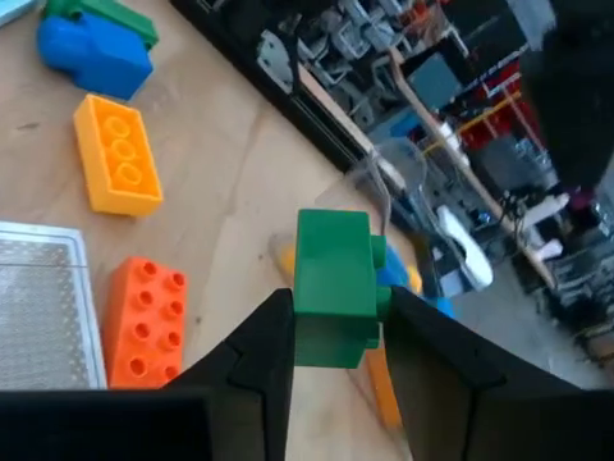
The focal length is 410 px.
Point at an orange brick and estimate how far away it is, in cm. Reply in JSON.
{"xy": [142, 328], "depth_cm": 18.3}
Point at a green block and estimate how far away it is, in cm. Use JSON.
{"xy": [338, 296], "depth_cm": 9.9}
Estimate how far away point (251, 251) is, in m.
0.304
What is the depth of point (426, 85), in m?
1.981
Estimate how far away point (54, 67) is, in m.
0.244
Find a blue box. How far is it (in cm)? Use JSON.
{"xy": [91, 46], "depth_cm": 23.7}
